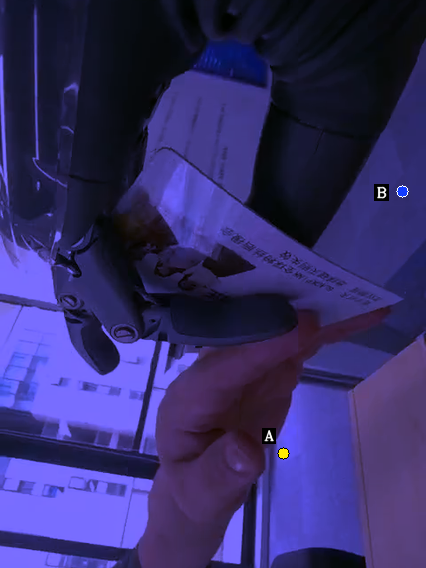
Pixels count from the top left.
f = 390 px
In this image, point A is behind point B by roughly 85 centimetres.
